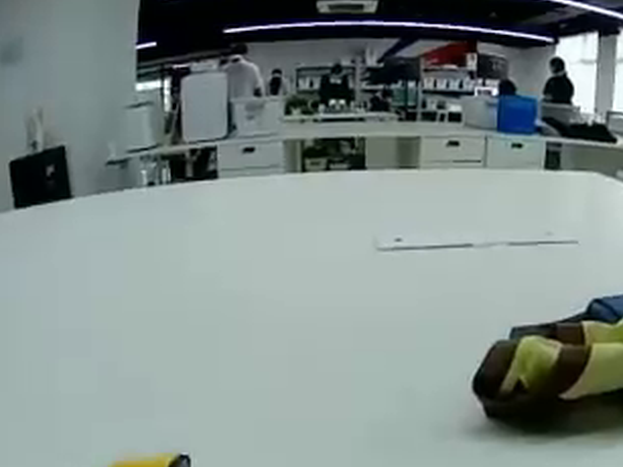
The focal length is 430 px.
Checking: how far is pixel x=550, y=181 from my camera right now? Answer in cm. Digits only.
94.1
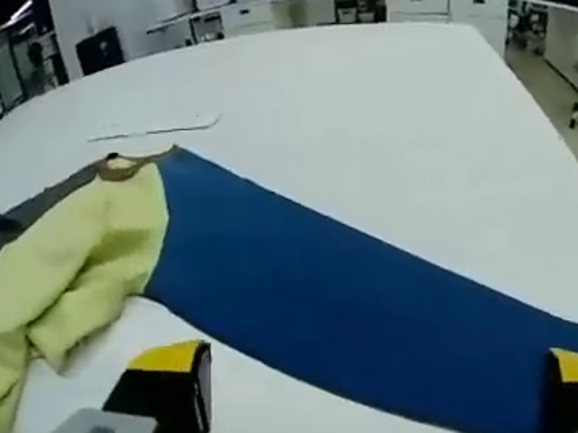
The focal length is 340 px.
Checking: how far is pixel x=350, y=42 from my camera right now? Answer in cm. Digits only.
68.1
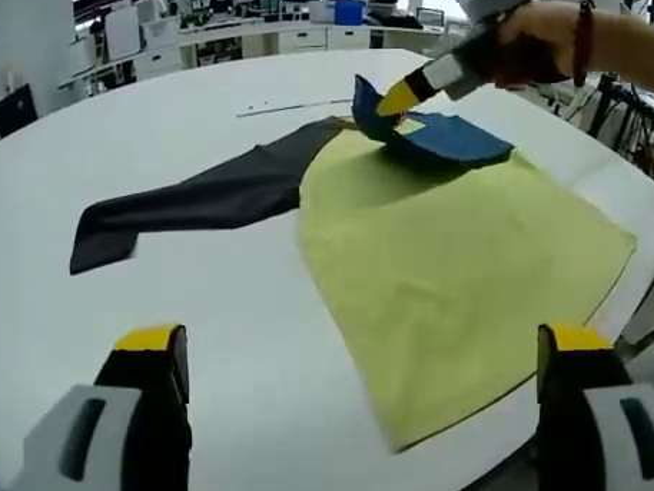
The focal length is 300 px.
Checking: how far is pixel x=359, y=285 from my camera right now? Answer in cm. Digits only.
23.4
